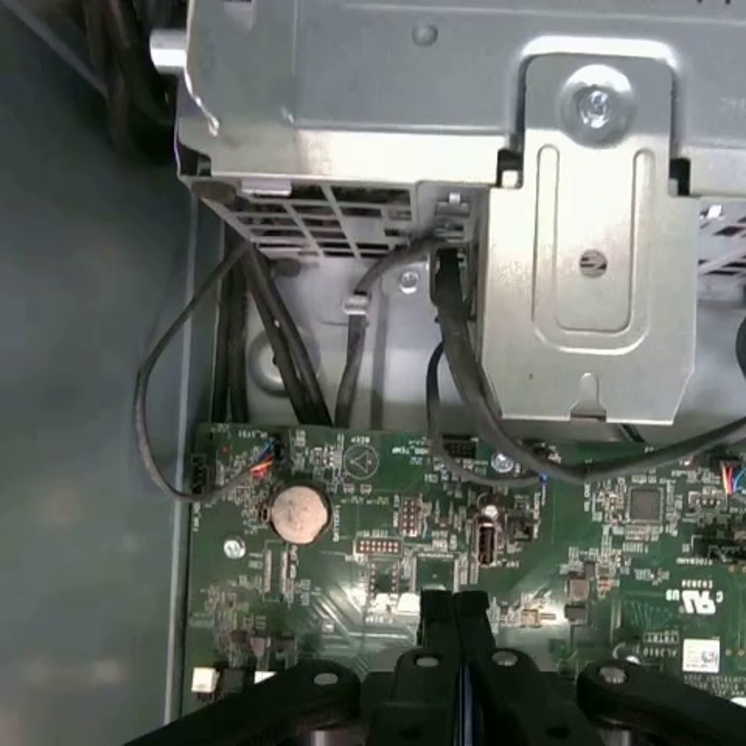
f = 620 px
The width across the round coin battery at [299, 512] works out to 2 cm.
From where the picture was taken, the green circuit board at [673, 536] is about 22 cm away.
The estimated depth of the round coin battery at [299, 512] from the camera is 21 cm.
